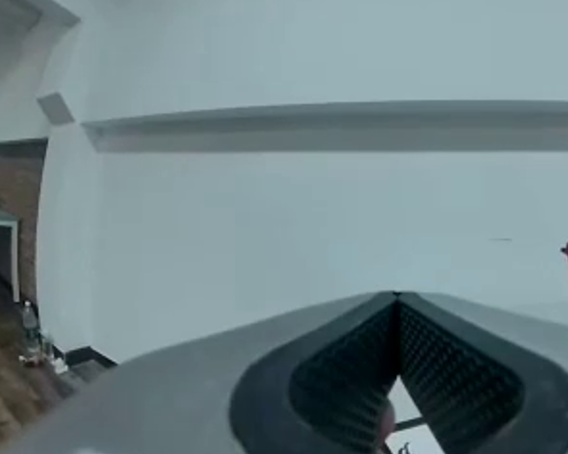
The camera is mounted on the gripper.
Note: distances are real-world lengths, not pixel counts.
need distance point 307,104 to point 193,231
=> 30.5 inches
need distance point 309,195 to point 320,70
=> 18.6 inches
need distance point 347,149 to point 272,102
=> 12.9 inches
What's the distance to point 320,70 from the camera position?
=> 36.9 inches
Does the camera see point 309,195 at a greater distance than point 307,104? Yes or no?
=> Yes
